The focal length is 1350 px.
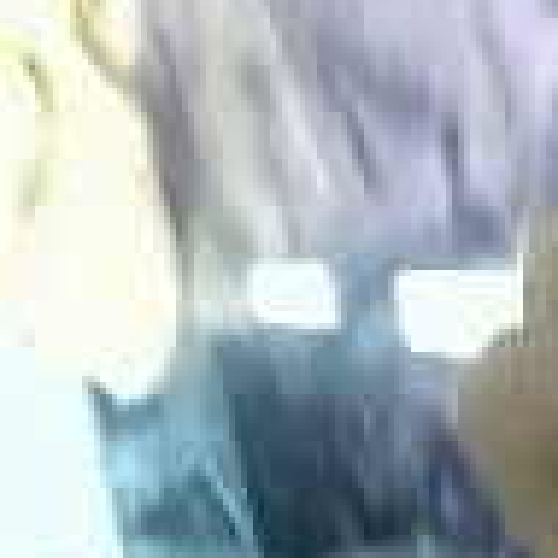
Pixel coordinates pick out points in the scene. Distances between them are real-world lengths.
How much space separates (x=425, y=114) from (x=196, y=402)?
280mm

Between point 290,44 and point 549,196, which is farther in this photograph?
point 290,44

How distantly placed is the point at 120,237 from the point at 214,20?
118mm

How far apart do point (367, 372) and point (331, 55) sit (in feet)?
0.313

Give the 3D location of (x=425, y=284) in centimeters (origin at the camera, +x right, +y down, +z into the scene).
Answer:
(4.0, 0.2, 37.1)

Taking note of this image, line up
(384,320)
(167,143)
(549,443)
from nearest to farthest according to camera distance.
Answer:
(549,443), (384,320), (167,143)

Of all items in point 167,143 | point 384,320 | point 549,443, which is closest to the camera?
point 549,443

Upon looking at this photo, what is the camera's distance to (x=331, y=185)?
0.415 metres

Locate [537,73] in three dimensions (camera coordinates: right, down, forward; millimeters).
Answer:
(56, -44, 302)

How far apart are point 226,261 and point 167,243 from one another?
2.21 inches

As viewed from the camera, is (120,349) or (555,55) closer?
(555,55)

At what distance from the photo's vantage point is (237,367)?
537 mm

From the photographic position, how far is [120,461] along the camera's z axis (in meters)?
0.778

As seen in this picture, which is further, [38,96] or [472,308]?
[38,96]

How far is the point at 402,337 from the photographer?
1.285ft

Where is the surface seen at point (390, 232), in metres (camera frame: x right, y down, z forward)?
(0.031, -0.013, 0.384)

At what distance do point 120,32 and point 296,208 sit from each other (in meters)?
0.154

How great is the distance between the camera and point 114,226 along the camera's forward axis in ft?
1.842

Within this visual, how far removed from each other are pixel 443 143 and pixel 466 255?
1.12 inches

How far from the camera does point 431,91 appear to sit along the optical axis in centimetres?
34.8

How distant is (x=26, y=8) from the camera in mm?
559

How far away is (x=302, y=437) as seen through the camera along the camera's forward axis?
0.487m

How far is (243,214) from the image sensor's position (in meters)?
0.494
